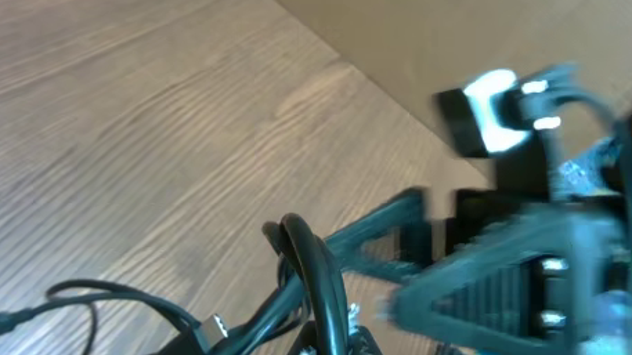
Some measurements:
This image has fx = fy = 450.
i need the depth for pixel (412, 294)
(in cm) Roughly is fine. 16 cm.
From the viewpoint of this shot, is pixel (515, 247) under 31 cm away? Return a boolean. True
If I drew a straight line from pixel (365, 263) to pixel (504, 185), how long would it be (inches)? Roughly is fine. 4 in.
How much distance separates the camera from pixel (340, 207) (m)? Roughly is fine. 0.63 m.
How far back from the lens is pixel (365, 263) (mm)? 266 mm.
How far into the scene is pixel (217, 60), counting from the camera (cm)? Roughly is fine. 68 cm.
